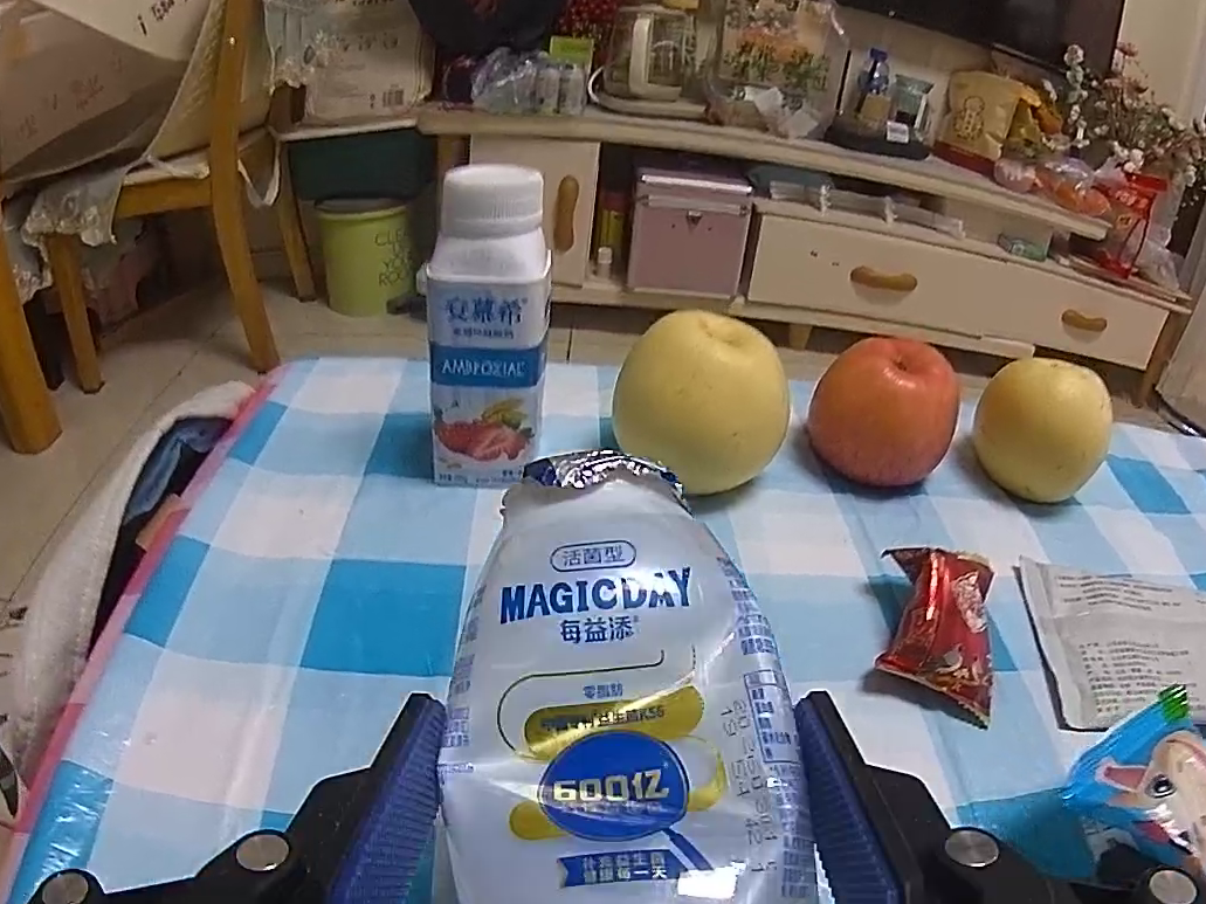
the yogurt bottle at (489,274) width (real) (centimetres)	4.8
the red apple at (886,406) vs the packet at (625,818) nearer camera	packet
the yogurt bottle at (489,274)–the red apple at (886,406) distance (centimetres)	19.0
